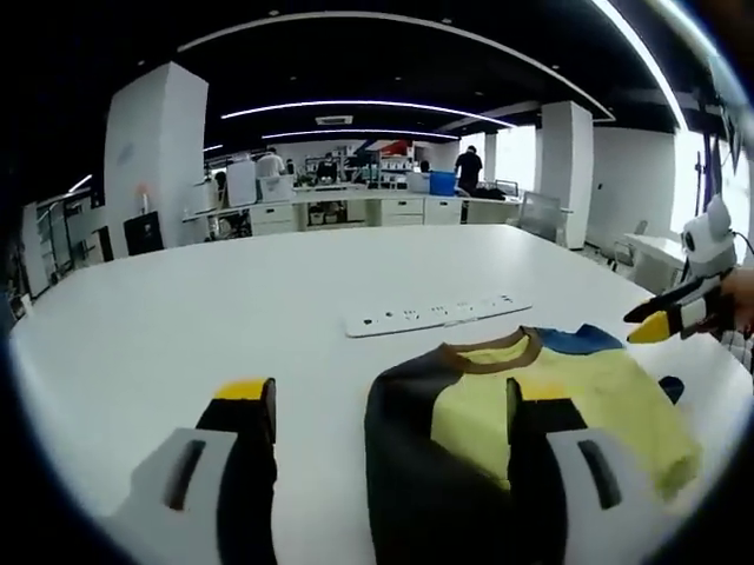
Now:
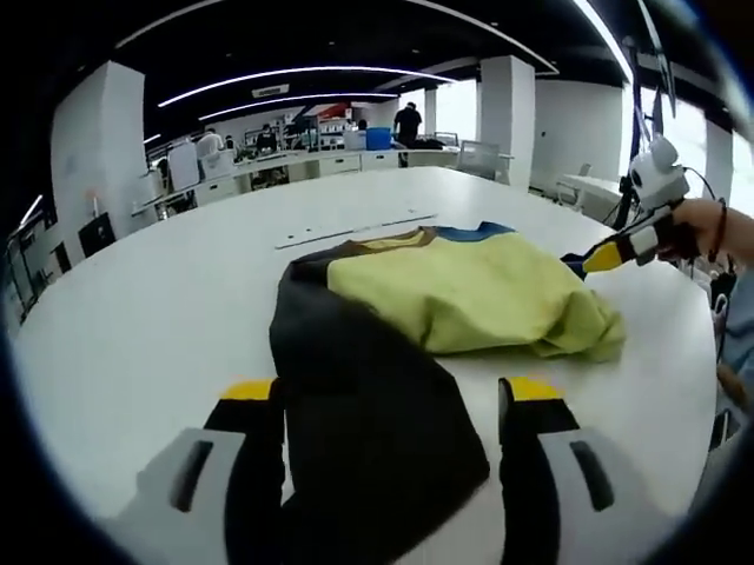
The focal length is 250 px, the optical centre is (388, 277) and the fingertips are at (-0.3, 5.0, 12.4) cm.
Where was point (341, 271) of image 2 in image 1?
[450, 412]
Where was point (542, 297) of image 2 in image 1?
[658, 461]
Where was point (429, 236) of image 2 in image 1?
[534, 344]
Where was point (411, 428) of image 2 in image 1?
out of view
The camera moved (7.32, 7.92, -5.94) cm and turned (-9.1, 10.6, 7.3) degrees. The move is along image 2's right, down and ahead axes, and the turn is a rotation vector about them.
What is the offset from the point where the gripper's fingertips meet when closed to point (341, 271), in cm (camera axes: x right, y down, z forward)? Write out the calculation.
Same point in image 1: (450, 412)
Lens distortion: too large to triangulate
Estimated depth ≈ 23.7 cm
Right of the camera = (x − centre x) × depth ÷ focal length = (341 − 388) × 23.7 ÷ 250 = -4.5 cm
Down from the camera = (y − centre y) × depth ÷ focal length = (271 − 277) × 23.7 ÷ 250 = -0.6 cm
From the fingertips = (right, down, depth) − fingertips = (-4.5, -0.6, 23.7) − (-0.3, 5.0, 12.4) = (-4.2, -5.6, 11.3) cm
Would closing now pinch that exact spot? no
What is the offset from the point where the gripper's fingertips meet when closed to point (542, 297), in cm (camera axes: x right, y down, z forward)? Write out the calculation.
Same point in image 1: (658, 461)
Lens distortion: too large to triangulate
Estimated depth ≈ 16.6 cm
Right of the camera ≈ 11.9 cm
Down from the camera ≈ 1.5 cm
From the fingertips = (right, down, depth) − fingertips = (11.9, 1.5, 16.6) − (-0.3, 5.0, 12.4) = (12.2, -3.5, 4.2) cm
Would closing now pinch that exact spot? no
